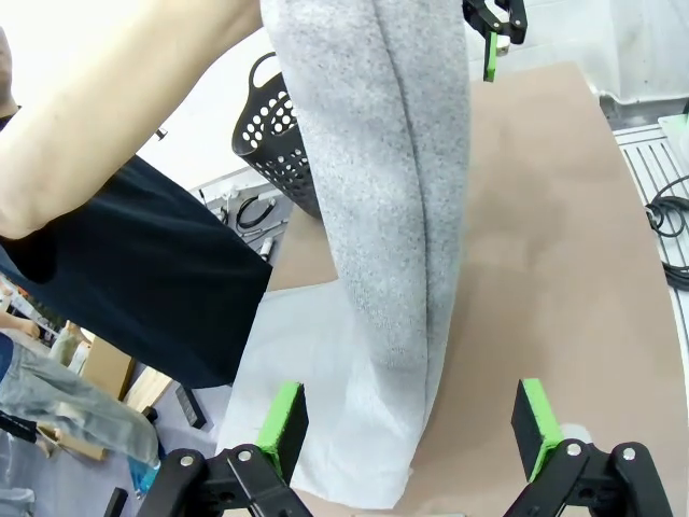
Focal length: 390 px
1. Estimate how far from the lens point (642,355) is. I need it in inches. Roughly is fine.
about 12 inches
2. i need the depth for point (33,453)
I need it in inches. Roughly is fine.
about 90 inches
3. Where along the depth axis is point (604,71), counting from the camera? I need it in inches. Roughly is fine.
about 53 inches
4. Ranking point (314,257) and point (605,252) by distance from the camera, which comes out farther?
point (314,257)
